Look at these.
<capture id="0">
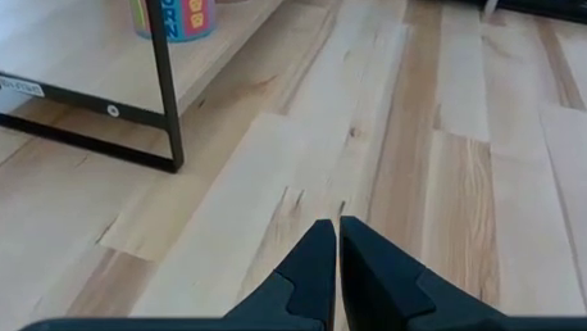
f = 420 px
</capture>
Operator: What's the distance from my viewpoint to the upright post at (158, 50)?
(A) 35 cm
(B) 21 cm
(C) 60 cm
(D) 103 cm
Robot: B
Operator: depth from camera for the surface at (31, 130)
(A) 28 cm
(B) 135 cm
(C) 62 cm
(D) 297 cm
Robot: A
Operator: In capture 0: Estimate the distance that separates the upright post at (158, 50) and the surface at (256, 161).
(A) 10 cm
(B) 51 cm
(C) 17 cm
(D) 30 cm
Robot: A
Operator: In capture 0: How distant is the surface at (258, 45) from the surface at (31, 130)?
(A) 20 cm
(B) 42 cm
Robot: A
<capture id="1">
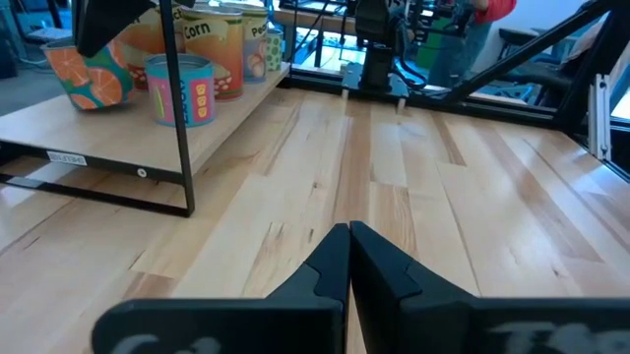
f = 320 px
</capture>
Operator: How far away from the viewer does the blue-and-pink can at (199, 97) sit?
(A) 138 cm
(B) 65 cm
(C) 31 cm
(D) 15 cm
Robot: C
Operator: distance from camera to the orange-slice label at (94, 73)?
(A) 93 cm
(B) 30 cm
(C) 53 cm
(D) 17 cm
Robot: B
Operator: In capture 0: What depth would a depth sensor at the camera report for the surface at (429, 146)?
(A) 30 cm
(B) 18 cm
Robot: A
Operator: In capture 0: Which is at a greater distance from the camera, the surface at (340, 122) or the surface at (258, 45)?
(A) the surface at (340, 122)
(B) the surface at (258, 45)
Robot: B
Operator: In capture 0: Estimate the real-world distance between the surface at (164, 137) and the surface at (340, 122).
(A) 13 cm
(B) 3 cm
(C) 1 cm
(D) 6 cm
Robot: A
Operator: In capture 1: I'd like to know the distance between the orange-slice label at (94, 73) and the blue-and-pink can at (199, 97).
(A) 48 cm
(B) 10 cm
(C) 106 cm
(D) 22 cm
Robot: B
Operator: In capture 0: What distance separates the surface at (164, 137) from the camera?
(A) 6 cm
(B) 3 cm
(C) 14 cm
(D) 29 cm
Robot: D
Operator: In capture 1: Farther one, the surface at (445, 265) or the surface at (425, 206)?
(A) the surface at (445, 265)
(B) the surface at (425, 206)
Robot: B
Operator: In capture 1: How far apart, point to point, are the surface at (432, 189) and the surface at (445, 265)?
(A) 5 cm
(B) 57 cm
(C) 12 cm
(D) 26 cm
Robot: C
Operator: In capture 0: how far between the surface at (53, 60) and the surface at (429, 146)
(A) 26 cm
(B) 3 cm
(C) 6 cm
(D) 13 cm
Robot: A
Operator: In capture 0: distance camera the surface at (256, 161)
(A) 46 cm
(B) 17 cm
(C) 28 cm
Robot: C
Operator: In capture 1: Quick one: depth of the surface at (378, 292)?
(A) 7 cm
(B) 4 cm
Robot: A
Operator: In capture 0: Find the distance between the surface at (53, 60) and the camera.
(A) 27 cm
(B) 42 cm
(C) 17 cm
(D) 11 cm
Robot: A
